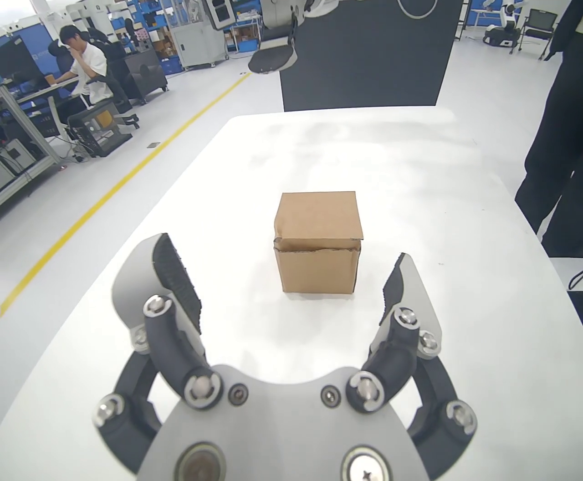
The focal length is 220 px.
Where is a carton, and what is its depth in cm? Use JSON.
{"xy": [318, 268], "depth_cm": 21.7}
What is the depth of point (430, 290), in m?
0.234
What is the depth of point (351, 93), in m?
1.013
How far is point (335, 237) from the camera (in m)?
0.186
